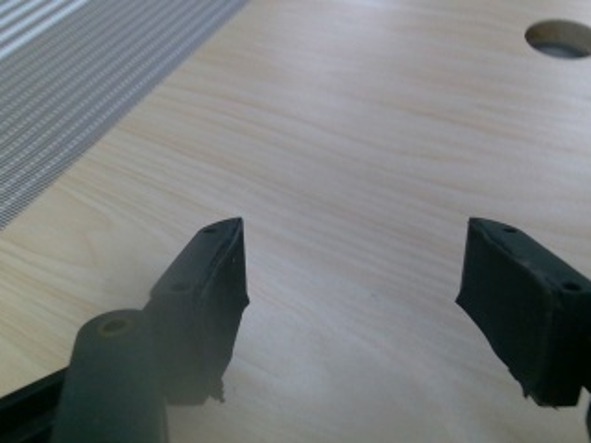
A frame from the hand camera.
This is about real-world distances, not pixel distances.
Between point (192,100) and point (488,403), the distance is 24.4 cm.
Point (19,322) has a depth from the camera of 19.5 cm.
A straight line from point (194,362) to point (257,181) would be 16.1 cm long.
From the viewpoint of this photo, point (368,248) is 19.3 cm away.
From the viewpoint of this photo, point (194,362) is 7.3 cm away.
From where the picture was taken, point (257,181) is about 22.7 cm away.
